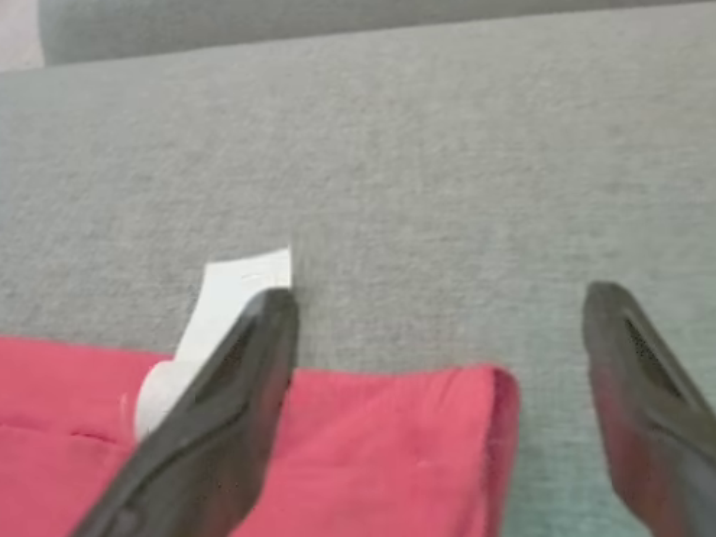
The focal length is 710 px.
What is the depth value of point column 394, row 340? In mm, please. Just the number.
172
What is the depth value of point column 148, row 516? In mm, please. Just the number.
73
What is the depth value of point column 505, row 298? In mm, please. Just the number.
174
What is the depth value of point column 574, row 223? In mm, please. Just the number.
185
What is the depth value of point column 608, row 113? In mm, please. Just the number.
215
